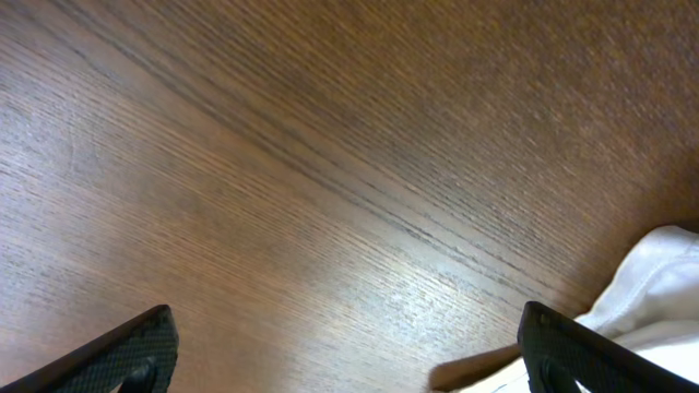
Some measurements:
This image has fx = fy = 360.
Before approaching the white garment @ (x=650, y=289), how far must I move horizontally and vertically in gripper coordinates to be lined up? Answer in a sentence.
It's 0.162m right and 0.055m down in the gripper's frame.
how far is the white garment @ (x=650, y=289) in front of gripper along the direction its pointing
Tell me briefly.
Approx. 0.077m.
